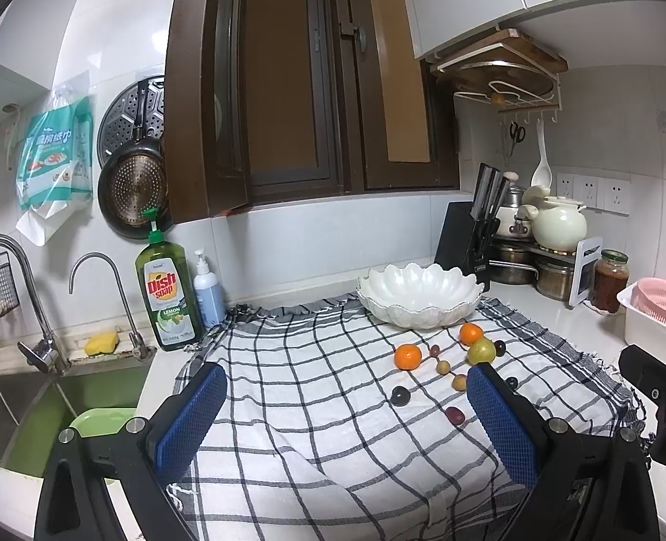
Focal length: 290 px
Prompt: depth of the spot at pixel (477,493)
Response: 0.206 m

Prompt: In the actual world, the spot at pixel (408,237) is how far from the spot at pixel (477,493)?
Response: 0.678 m

Prompt: What is the depth value of the spot at pixel (427,447)?
Response: 0.282 m

Prompt: distance camera the spot at pixel (190,76)
Response: 0.299 m

